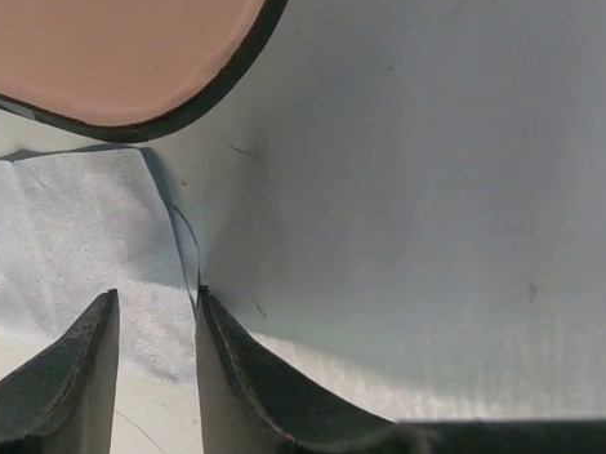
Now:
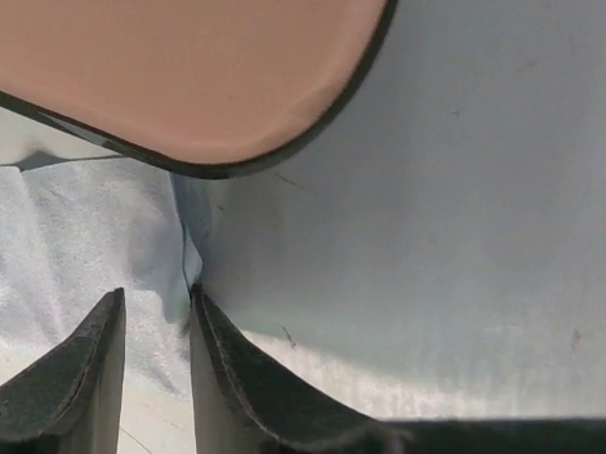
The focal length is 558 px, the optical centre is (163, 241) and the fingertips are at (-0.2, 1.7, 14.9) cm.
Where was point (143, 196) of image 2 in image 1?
[120, 187]
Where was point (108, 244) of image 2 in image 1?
[92, 234]
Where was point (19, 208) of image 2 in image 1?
[6, 200]
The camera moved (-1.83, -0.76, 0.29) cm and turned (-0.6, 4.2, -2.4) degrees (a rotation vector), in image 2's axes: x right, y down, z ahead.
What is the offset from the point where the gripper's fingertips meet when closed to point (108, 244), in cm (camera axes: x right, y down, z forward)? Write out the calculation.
Match in image 1: (92, 234)
Lens distortion: small
Corrected for the turn = (92, 234) rotated by (0.6, -4.2, 2.4) degrees = (50, 224)
Shift in x = 50 - 108 = -58 px
Pixels from centre = 50 - 163 = -113 px
Depth = (focal length · move right - pixels from centre · move ahead) / shift = (558 · (-1.83) - (-113) · 0.29) / (-58) = (-1021.14 - (-32.77)) / (-58) = -988.37 / (-58) = 17.0 cm
Right of the camera = (x - centre x) · depth / focal length = (108 - 163) · 17.0 / 558 = -1.7 cm
Down from the camera = (y - centre y) · depth / focal length = (244 - 241) · 17.0 / 558 = 0.1 cm
From the fingertips = (right, down, depth) - fingertips = (-1.7, 0.1, 17.0) - (-0.2, 1.7, 14.9) = (-1.5, -1.6, 2.1) cm
Between the fingers? no
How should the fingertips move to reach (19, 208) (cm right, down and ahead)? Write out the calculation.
Match in image 1: (6, 200)
Lens distortion: small
Corrected for the turn = (6, 200) rotated by (0.6, -4.2, 2.4) degrees = (-37, 186)
Shift in x = -37 - 19 = -56 px
Pixels from centre = -37 - 163 = -200 px
Depth = (focal length · move right - pixels from centre · move ahead) / shift = (558 · (-1.83) - (-200) · 0.29) / (-56) = (-1021.14 - (-58)) / (-56) = -963.14 / (-56) = 17.2 cm
Right of the camera = (x - centre x) · depth / focal length = (19 - 163) · 17.2 / 558 = -4.4 cm
Down from the camera = (y - centre y) · depth / focal length = (208 - 241) · 17.2 / 558 = -1.0 cm
From the fingertips = (right, down, depth) - fingertips = (-4.4, -1.0, 17.2) - (-0.2, 1.7, 14.9) = (-4.2, -2.7, 2.3) cm
Between the fingers? no
